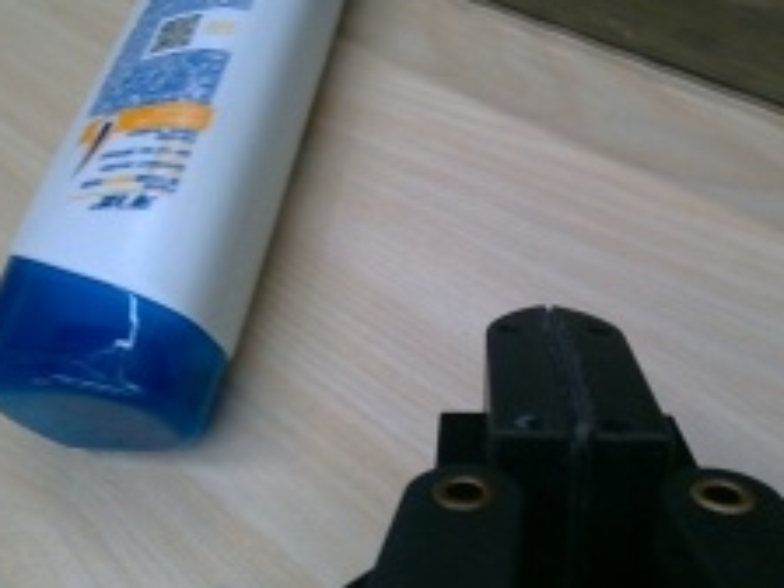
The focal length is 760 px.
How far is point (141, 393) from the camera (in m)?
0.143
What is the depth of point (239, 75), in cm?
18.1
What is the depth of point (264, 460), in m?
0.161
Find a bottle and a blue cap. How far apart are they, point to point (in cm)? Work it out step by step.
Bottle: pixel (145, 232), depth ≈ 15.4 cm
Blue cap: pixel (99, 369), depth ≈ 14.2 cm
Offset across the image ≈ 2.7 cm
Depth offset = 15.4 − 14.2 = 1.2 cm
Total distance = √(offset across the image² + depth offset²) = √(2.7² + 1.2²) = 3.0 cm
